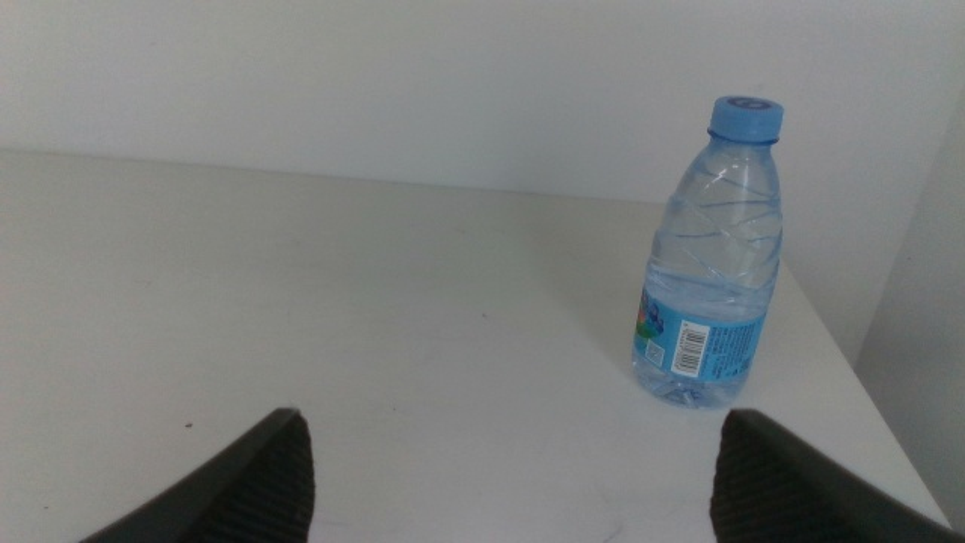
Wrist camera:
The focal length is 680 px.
Prompt: Would a small leftward step of the gripper, as seen by the wrist camera, shrink its side-to-side gap to the bottle at (715, 254)?
(A) yes (B) no
Response: B

Prompt: Which side of the blue cap at (745, 119) would you tap to send it toward the middle of the picture, right or left?
(A) right (B) left
Response: A

Prompt: To slide the blue cap at (745, 119) away from the centre of the photo, which side of it should you push on, left or right?
(A) left (B) right
Response: A

Prompt: With pixel rows counted downward from the top edge, which has the larger row number, the blue cap at (745, 119) or the bottle at (715, 254)?
(A) the bottle (B) the blue cap
Response: A

